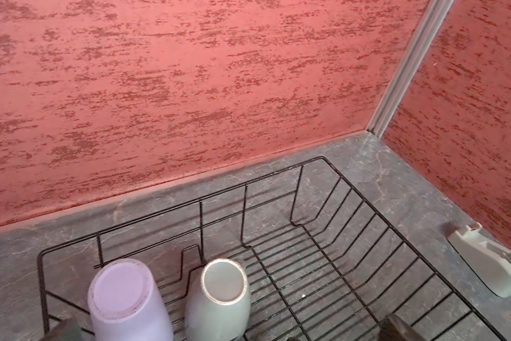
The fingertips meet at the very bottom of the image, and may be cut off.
- Measure the sideways offset of the mug located at (219, 294) from the jaws.
- Left: 1.1 cm.
- teleop check: sideways distance from claw to the lilac tumbler?
- Left: 9.0 cm.
- How far in front of the end effector tip, along its axis, is the lilac tumbler?
- 12.0 cm.
